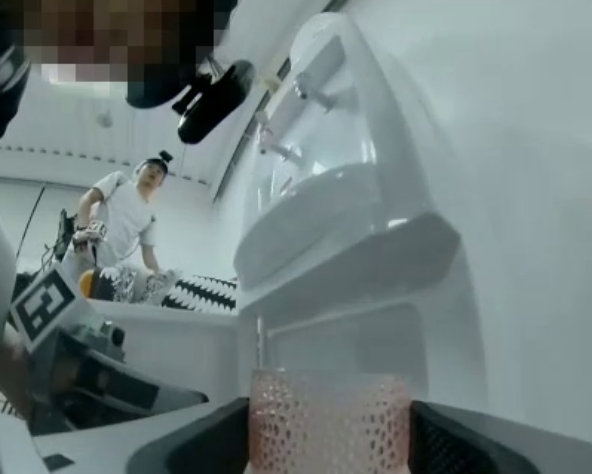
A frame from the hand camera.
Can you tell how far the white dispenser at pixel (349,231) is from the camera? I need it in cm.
roughly 14.2 centimetres
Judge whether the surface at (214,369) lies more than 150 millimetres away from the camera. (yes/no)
yes
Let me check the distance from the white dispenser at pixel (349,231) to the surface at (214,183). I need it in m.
roughly 3.552 metres
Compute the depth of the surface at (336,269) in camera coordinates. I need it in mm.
roughly 159 millimetres
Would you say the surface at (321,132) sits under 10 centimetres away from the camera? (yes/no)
no
